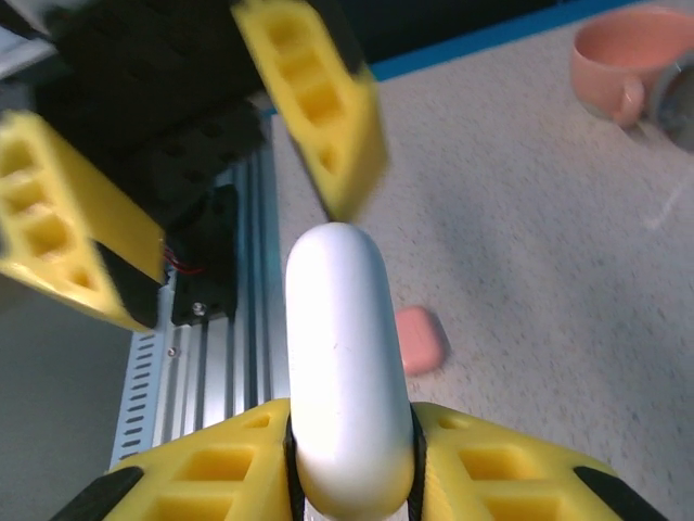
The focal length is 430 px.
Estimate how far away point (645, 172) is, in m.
0.423
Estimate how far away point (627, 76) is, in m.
0.402
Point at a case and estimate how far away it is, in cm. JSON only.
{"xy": [342, 358], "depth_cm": 7.2}
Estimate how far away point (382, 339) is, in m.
0.076
